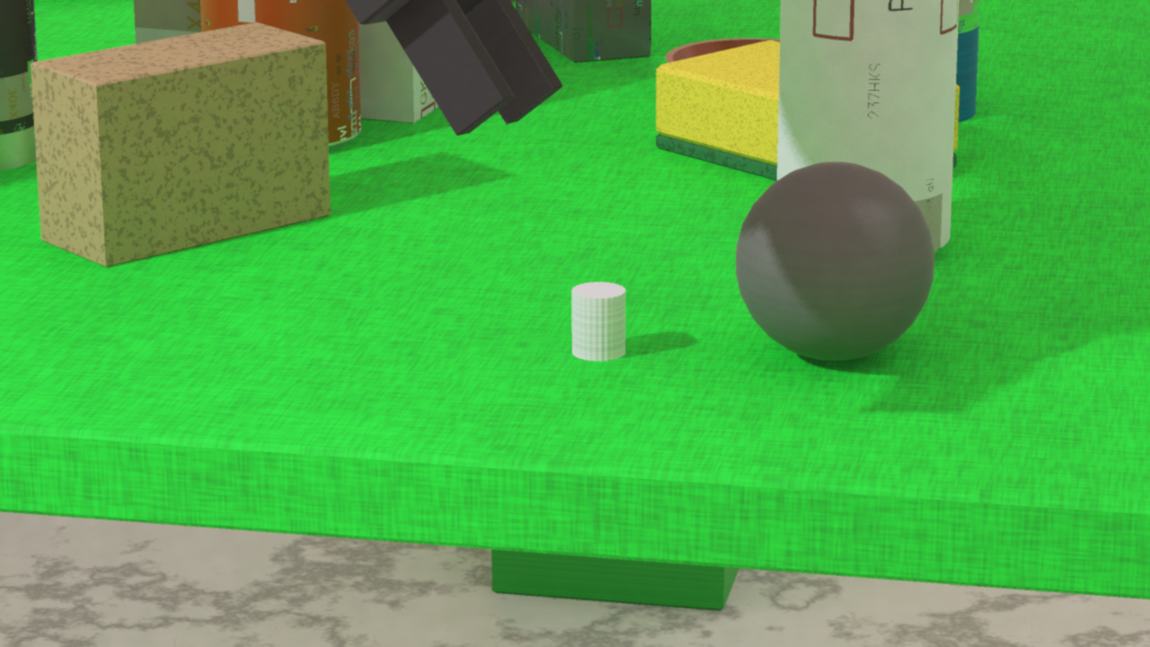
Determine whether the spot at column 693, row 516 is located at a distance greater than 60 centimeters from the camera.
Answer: Yes
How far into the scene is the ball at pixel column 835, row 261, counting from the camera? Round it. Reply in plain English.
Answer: I'd estimate 99 centimeters.
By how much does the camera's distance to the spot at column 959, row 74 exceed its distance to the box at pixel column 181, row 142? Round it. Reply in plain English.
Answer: Looks like 18 centimeters.
